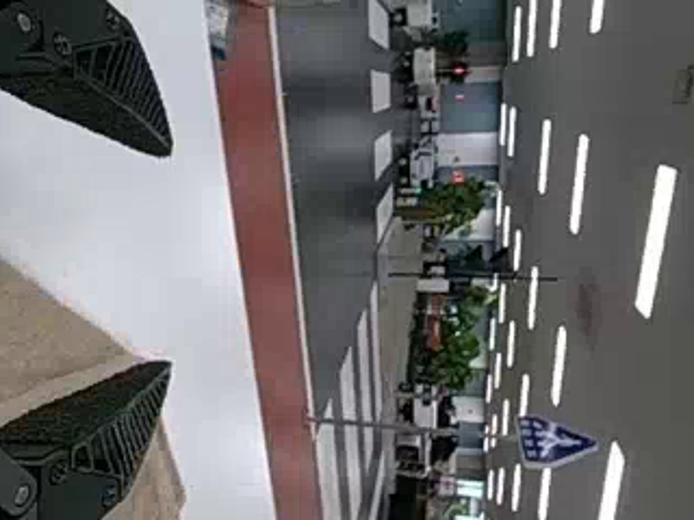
[request] Is pixel x=643, y=35 more in the foreground than pixel x=367, y=438?
[reply] Yes.
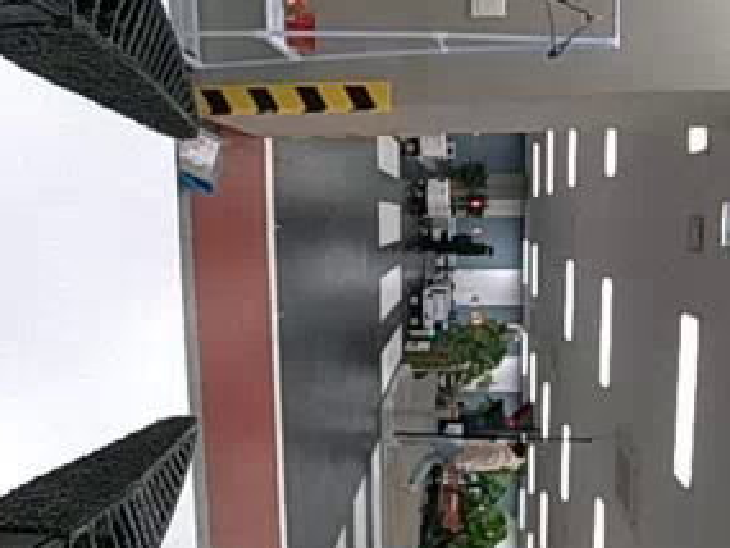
[request] Is pixel x=721, y=149 more in the foreground than pixel x=326, y=377?
[reply] Yes.
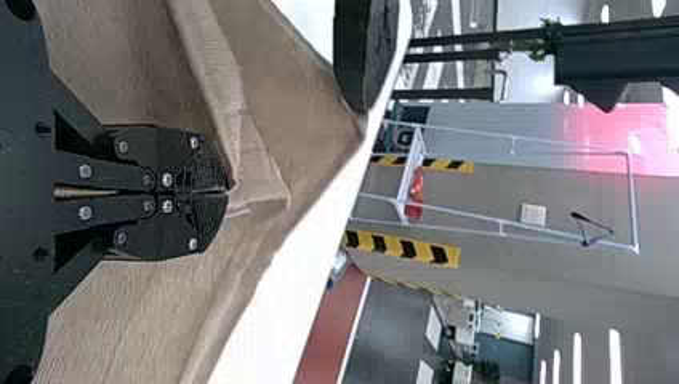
[request] Is pixel x=341, y=303 more in the foreground than pixel x=452, y=335?
[reply] Yes.
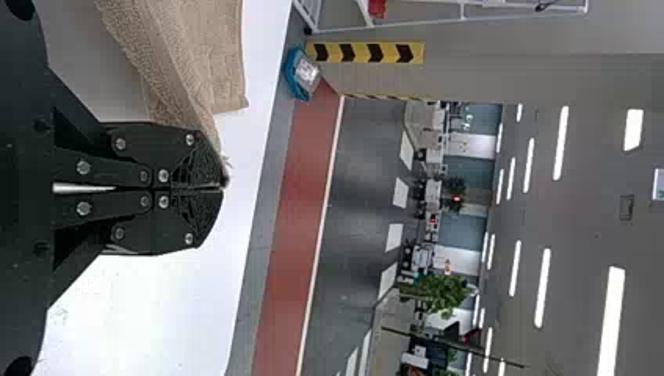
[request] Is pixel x=531, y=232 more in the foreground than pixel x=277, y=121?
[reply] No.
